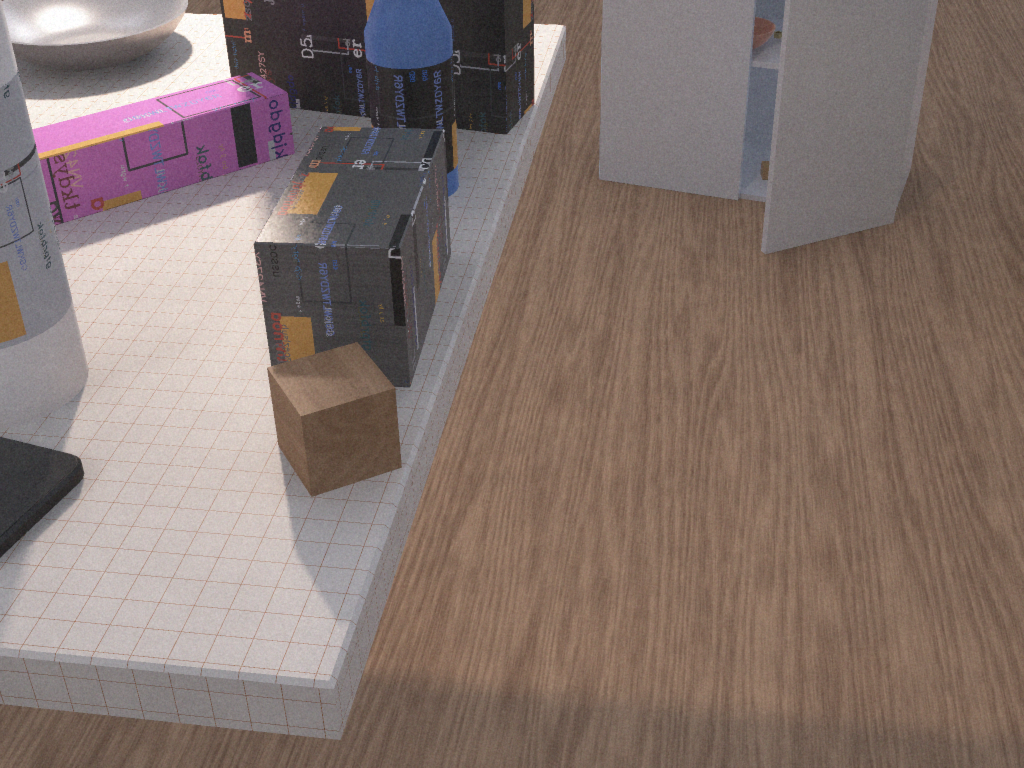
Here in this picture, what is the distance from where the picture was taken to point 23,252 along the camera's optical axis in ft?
1.835

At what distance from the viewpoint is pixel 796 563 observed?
5.306ft

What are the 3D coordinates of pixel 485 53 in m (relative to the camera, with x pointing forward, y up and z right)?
(0.830, 0.210, -0.017)

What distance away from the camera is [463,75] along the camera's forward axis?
844mm

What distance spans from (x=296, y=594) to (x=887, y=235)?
2019 mm

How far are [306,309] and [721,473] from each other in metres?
1.247

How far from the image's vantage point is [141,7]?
1.038 m

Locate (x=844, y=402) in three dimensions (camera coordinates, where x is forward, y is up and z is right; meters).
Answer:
(1.905, -0.027, 0.484)

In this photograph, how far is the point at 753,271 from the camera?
223.7 cm

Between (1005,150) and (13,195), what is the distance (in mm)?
2439

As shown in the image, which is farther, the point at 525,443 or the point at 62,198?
the point at 525,443

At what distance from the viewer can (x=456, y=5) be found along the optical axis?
0.820 m

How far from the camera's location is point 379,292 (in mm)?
583

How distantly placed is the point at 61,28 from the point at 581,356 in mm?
1121

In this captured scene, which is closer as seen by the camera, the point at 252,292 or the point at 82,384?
the point at 82,384

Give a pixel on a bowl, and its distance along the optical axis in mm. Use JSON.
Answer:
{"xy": [89, 27], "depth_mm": 1035}

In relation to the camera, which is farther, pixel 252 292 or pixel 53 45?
pixel 53 45

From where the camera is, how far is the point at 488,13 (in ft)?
2.675
